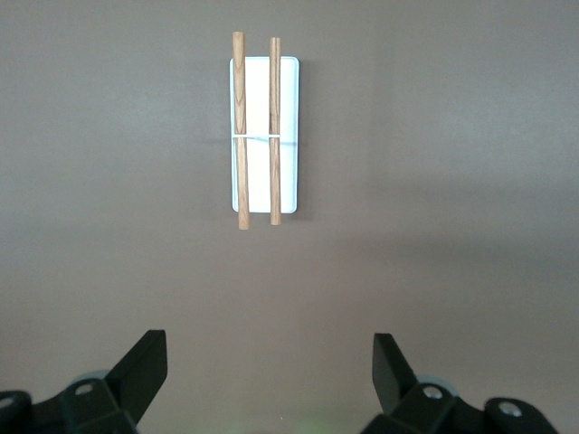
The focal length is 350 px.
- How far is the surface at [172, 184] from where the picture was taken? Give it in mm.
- 586 mm
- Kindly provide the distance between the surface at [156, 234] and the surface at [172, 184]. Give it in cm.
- 9.2 cm
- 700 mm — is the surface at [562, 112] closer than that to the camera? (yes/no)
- yes
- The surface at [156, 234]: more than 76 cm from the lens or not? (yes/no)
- no
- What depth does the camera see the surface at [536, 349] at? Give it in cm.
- 60.8 cm
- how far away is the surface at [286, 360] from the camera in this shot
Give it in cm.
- 64.0 cm
